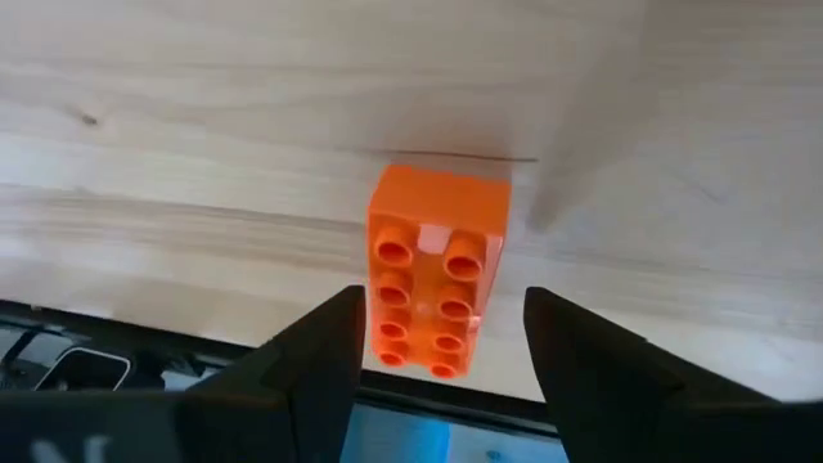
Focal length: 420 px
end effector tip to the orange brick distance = 0.5 inches
